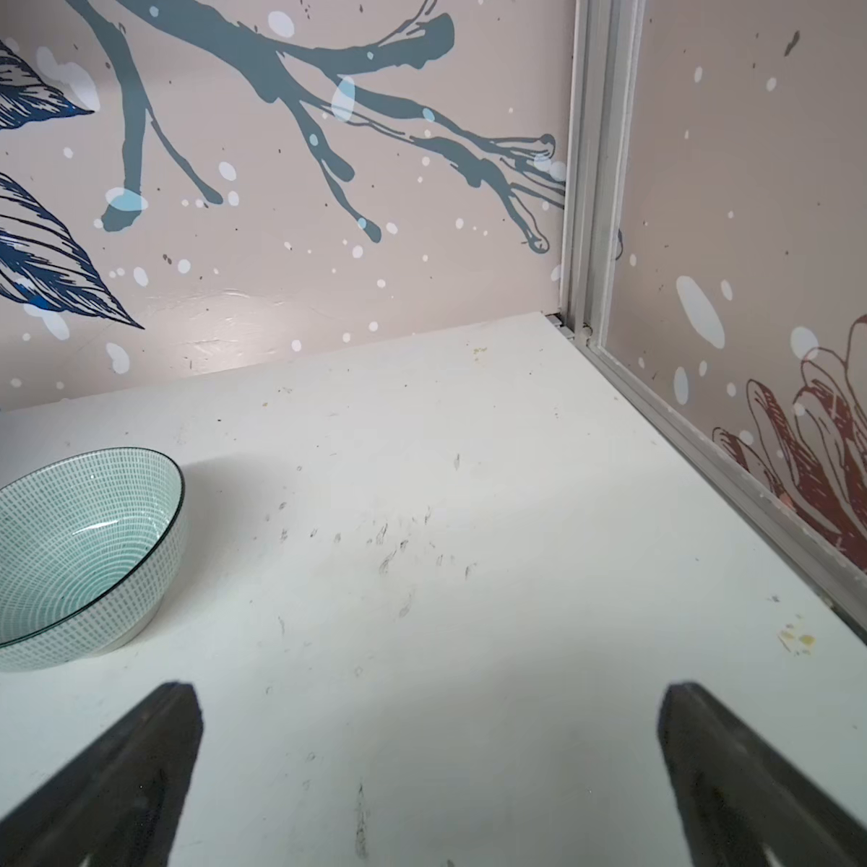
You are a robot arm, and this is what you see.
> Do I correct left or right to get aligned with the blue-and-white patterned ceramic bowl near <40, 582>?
left
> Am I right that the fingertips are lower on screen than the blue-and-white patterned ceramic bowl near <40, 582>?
yes
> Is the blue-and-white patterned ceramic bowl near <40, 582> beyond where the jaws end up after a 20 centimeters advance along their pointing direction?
no
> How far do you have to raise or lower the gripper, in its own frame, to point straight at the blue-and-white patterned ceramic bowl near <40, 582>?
down by 8.6 centimeters
